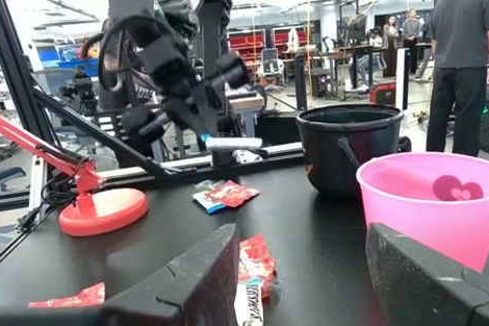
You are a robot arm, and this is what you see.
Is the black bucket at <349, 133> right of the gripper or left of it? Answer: Right
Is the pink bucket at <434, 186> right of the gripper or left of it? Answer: Right
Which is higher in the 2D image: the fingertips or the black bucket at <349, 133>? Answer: The black bucket at <349, 133>
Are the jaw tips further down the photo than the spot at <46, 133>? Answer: Yes
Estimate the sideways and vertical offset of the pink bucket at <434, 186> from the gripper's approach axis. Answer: Right by 7.3 inches, down by 3.5 inches
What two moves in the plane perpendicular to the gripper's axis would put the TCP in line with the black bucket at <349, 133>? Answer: Right by 4.1 inches, down by 1.9 inches
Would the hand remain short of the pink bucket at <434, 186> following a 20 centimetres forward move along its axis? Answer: Yes
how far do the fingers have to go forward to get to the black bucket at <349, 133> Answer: 15.6 inches
